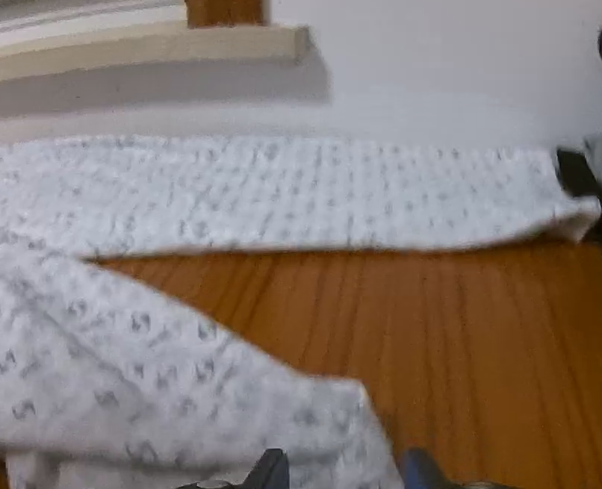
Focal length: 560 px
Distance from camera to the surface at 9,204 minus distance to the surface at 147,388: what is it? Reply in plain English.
With the surface at 147,388 set to zero depth, the surface at 9,204 sits at 23.5 cm.
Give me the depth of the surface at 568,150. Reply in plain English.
Measured from the camera, the surface at 568,150 is 47.2 cm away.
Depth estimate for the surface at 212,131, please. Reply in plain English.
The depth of the surface at 212,131 is 53.2 cm.
